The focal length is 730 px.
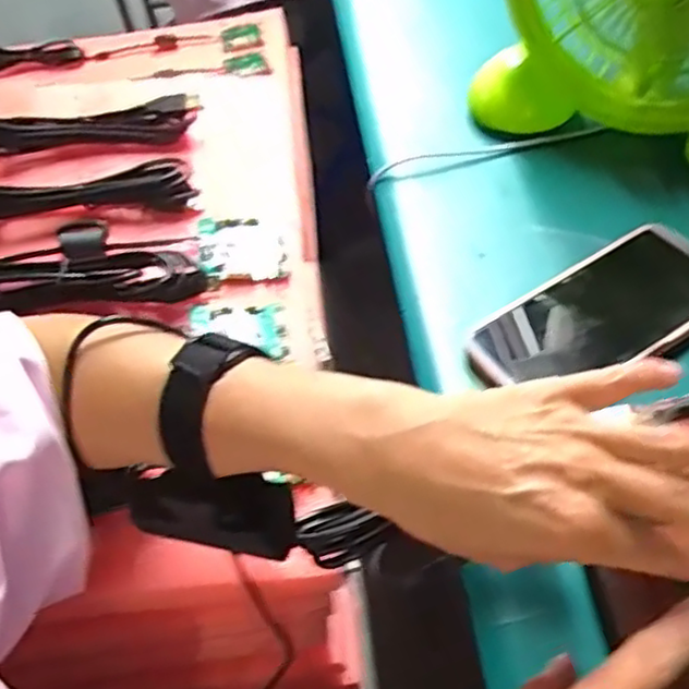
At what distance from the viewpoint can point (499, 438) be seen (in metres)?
0.256

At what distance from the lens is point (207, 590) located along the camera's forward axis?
37.2cm

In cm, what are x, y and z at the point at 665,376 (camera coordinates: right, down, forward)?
(12.3, 1.2, 27.4)

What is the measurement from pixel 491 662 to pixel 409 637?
0.770 metres

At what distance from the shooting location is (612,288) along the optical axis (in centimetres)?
58.7

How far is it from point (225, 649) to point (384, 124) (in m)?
0.873

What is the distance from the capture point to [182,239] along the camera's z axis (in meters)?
0.509

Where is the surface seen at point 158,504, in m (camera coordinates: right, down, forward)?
(-0.081, 0.070, 0.319)

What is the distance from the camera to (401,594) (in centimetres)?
107.3

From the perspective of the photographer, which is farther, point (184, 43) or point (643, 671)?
point (184, 43)

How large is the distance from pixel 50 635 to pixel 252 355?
20.3cm

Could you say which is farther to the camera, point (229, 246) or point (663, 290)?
point (663, 290)

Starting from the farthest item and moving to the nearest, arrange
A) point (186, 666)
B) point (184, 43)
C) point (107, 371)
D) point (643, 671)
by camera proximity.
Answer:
point (184, 43) → point (186, 666) → point (107, 371) → point (643, 671)

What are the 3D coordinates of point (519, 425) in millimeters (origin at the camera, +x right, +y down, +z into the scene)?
(63, 29, 259)

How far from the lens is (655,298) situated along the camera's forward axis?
57.7 cm

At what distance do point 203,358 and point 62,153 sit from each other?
33.9cm

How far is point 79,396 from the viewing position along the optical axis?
31.2 cm

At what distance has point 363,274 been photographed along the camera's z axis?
1.637 m

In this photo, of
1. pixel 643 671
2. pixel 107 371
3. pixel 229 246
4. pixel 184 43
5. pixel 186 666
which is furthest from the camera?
pixel 184 43

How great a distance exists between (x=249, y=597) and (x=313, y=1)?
112.3 cm

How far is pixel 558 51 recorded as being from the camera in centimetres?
55.7
